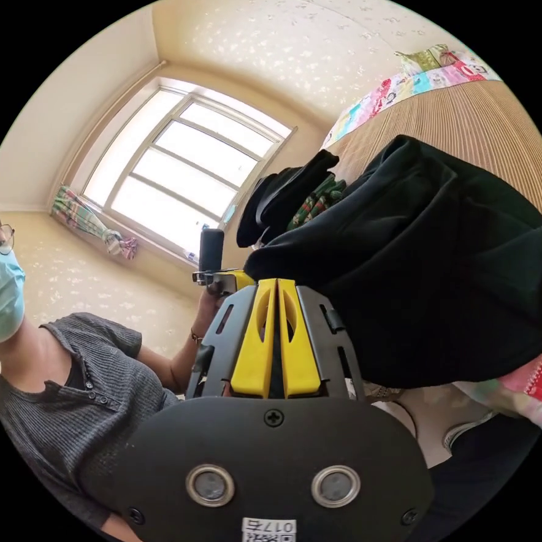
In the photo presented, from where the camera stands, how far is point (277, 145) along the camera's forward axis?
196.8 cm

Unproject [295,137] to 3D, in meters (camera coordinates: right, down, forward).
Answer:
(0.320, -1.784, 1.903)

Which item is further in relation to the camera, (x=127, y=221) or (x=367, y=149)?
(x=127, y=221)

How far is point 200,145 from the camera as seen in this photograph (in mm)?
1880

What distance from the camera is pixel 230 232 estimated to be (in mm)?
2000

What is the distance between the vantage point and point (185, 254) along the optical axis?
1.928 meters

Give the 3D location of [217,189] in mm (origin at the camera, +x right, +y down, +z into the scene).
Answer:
(-686, -1049, 2026)

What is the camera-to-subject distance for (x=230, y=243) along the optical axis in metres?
2.012

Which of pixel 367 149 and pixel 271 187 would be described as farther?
pixel 271 187

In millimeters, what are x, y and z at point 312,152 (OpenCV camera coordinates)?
(544, -1573, 1952)

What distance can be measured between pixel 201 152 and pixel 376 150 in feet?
7.221

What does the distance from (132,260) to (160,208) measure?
0.748 metres

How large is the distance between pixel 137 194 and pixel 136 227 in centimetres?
47.4

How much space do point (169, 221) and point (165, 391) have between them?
2.149m

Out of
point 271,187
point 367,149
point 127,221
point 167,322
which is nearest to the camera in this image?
point 367,149

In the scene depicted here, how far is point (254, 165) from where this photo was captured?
208.9cm

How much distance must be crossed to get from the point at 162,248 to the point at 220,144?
5.139 ft

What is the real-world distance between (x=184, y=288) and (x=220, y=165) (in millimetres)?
1631

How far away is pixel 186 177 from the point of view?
1907 millimetres

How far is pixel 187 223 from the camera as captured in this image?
1.985 m

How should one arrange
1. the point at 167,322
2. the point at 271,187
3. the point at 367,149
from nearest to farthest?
the point at 367,149 → the point at 271,187 → the point at 167,322

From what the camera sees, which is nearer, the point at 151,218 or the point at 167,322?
the point at 167,322

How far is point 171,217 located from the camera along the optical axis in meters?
1.927
